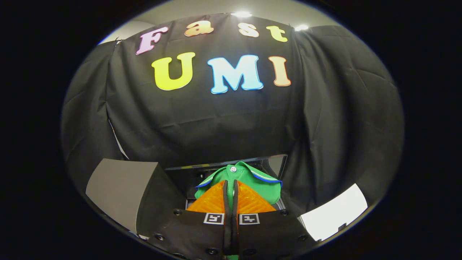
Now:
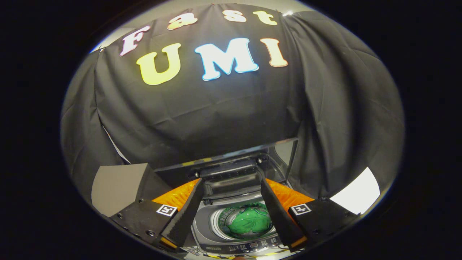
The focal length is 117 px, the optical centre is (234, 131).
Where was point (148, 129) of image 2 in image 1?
[153, 131]
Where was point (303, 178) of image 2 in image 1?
[293, 191]
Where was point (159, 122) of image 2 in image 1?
[165, 126]
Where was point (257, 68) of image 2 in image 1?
[261, 86]
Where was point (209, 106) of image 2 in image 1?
[214, 117]
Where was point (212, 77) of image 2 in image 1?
[220, 91]
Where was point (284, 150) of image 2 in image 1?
[276, 162]
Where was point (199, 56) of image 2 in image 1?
[211, 69]
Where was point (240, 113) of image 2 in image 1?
[241, 127]
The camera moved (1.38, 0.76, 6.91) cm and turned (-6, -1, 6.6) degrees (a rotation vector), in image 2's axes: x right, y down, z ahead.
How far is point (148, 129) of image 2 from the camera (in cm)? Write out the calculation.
In image 1: (153, 131)
Lens distortion: too large to triangulate
Estimated depth ≈ 66.2 cm
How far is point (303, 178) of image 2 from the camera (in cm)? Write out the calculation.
In image 1: (293, 191)
Lens distortion: too large to triangulate
Estimated depth ≈ 93.3 cm
